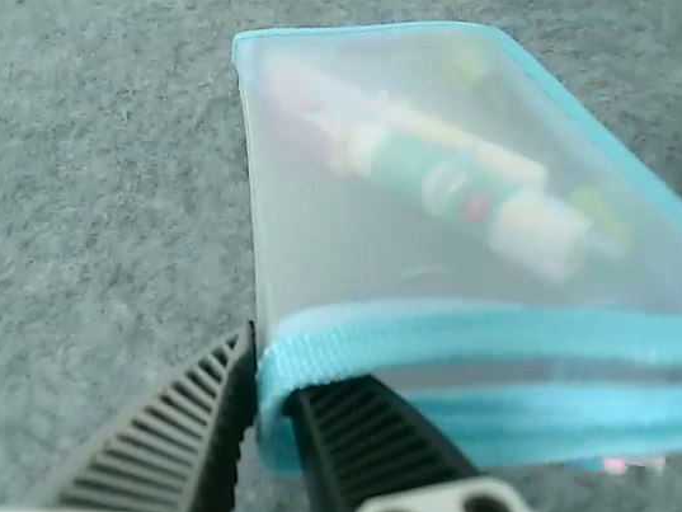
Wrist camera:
How much is the distance from the pouch at [447, 229] to the spot at pixel [329, 408]? Use cm. Number only.
11.2
If I'm looking through this camera, how far away is the pouch at [447, 229]? Use cm. Number only.
20.1
If you measured straight from the spot at pixel [79, 36] to the spot at pixel [151, 372] with a ruler, what would you get? Use cm. Number only.
18.5
Would you say the spot at pixel [79, 36] sits under 12 centimeters away from the camera?
no
How much distance separates the camera from the spot at pixel [329, 408]? Use cm. Number only.
10.2
